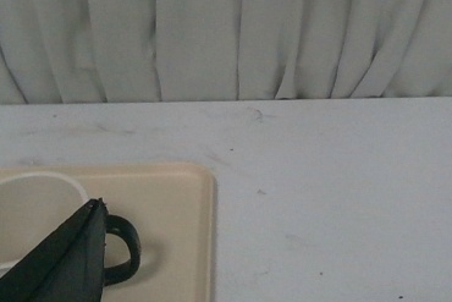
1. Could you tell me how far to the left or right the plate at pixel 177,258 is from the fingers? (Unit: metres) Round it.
0.07 m to the left
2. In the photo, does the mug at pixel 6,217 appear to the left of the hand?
Yes
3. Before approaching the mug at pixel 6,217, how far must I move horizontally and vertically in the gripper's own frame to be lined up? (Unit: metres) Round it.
0.20 m to the left, 0.21 m down
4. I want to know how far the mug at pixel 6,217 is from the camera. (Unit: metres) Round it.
Roughly 0.38 m
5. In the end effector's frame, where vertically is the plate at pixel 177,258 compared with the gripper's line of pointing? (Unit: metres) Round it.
0.26 m down
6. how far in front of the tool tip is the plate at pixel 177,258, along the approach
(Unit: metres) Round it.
Roughly 0.22 m
